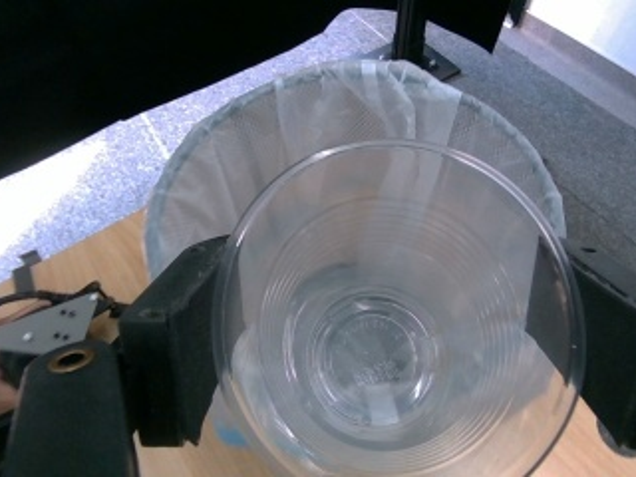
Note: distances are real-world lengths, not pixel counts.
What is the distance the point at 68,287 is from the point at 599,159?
1457 millimetres

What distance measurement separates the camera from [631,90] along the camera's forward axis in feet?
4.663

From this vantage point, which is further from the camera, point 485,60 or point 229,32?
point 485,60

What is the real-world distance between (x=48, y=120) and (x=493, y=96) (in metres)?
1.399

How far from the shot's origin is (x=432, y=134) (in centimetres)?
30.4

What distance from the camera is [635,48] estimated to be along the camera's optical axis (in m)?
1.351

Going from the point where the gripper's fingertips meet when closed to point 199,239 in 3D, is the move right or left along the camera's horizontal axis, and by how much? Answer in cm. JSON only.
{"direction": "left", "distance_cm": 9.5}

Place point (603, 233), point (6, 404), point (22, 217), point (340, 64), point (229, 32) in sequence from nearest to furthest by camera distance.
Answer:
point (340, 64), point (6, 404), point (603, 233), point (229, 32), point (22, 217)

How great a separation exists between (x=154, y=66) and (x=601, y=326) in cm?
139.5

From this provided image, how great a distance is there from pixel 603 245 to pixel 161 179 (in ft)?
4.160

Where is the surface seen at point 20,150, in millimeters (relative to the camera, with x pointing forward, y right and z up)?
(1227, -807, 241)

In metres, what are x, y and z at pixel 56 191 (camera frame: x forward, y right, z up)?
(1.465, -0.851, 0.153)

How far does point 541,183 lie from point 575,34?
1657mm

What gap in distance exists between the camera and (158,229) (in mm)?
243

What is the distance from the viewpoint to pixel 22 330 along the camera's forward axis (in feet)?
1.189

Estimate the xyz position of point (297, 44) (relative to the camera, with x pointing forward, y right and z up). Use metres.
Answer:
(1.507, -0.070, 0.674)

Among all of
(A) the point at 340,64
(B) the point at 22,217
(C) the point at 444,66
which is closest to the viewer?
(A) the point at 340,64

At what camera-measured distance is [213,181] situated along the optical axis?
0.294 meters

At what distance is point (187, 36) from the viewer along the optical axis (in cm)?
125.0

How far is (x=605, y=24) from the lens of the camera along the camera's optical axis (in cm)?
139.5

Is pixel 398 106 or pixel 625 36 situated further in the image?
pixel 625 36

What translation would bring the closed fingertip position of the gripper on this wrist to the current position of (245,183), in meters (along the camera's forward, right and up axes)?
(0.214, -0.070, 0.047)

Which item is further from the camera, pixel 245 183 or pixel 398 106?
pixel 245 183

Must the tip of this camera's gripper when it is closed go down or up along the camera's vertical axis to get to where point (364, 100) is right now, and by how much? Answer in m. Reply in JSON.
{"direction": "up", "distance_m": 0.104}

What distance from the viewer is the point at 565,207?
1.234 metres

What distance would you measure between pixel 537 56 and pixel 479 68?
0.236 m

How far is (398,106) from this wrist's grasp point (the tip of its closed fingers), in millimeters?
214
